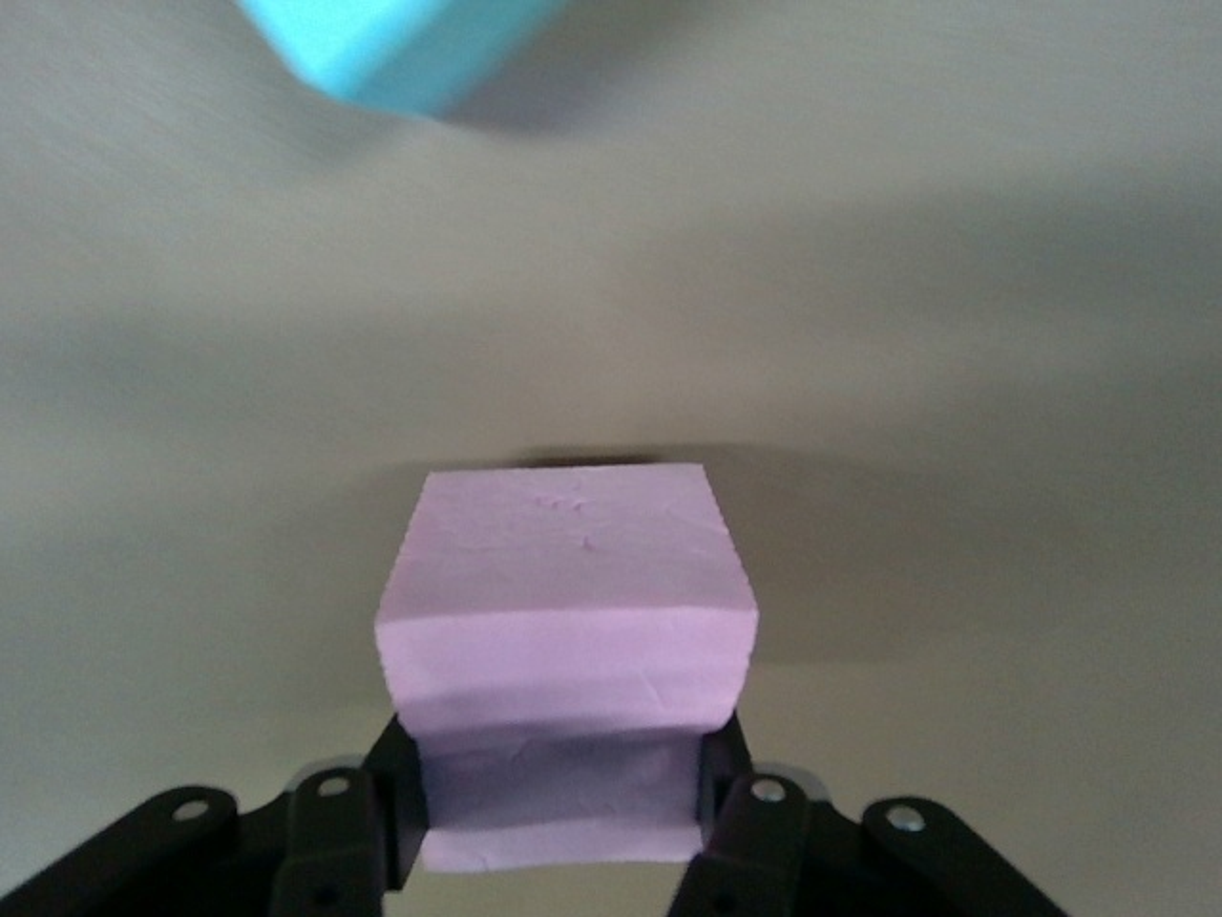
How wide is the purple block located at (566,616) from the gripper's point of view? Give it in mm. Roughly 60mm.
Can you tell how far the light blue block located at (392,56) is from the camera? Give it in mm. 113mm from the camera.
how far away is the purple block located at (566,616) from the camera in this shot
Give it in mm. About 118mm.
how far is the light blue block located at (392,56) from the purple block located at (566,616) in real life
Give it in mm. I'd say 91mm.
